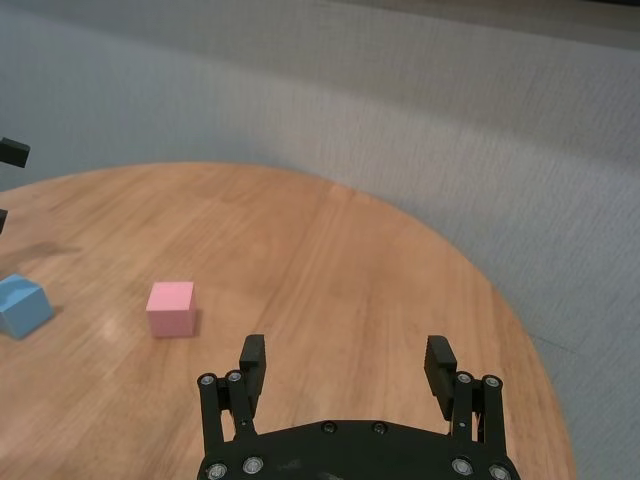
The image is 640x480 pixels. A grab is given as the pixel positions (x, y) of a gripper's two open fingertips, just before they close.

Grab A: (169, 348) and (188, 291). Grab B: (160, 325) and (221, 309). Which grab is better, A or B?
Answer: A

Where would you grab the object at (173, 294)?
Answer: [[140, 318], [209, 317]]

